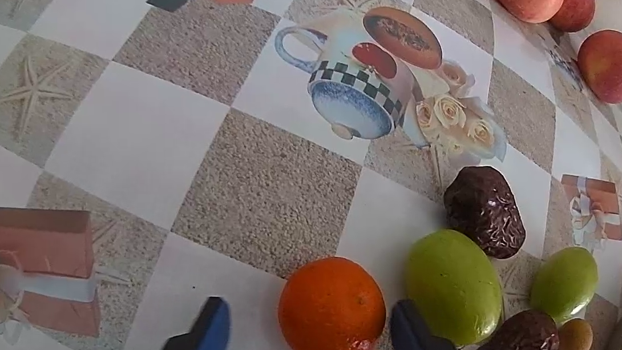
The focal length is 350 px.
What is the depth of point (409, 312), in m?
0.105
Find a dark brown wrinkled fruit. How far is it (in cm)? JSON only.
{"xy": [479, 202], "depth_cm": 13.8}
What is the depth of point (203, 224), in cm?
13.3
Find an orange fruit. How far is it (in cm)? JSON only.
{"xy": [330, 303], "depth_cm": 10.9}
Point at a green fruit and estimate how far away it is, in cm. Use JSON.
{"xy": [451, 280], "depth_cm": 12.3}
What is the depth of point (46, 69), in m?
0.125
